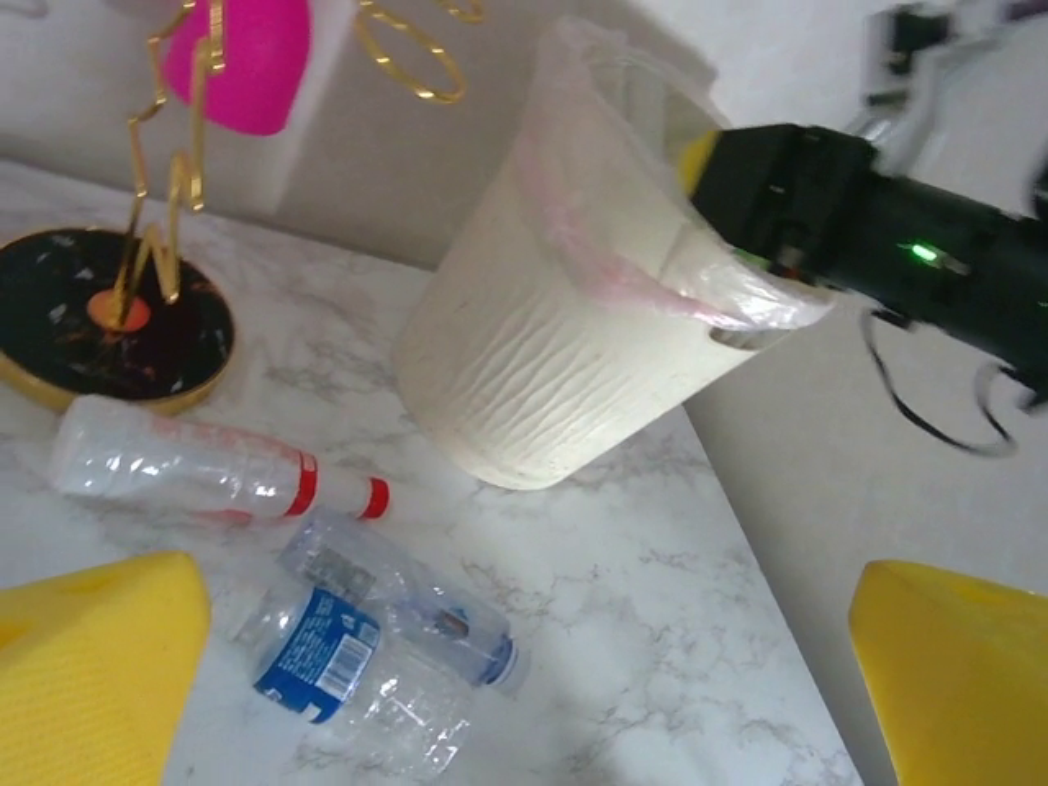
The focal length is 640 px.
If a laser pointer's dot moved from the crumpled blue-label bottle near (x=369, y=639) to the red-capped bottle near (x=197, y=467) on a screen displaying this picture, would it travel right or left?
Left
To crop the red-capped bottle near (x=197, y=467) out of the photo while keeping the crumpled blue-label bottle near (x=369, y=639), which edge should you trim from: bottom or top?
Top
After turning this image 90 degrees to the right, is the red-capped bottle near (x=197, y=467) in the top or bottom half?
Top
